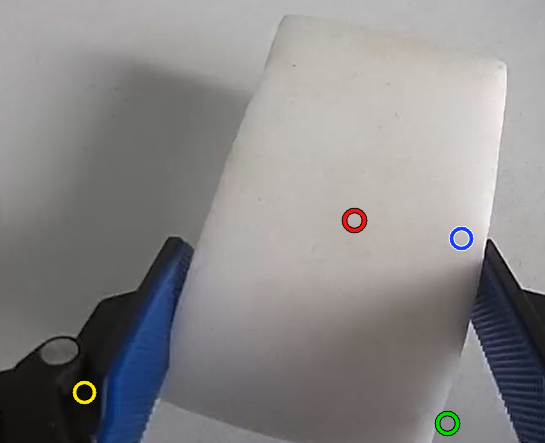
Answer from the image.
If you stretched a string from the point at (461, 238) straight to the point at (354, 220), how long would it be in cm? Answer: 2.3 centimeters.
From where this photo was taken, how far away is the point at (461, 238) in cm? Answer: 10.4 centimeters.
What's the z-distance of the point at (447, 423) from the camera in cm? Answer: 16.0 centimeters.
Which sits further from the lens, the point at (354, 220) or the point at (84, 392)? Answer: The point at (354, 220).
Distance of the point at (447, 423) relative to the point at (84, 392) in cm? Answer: 12.8 centimeters.
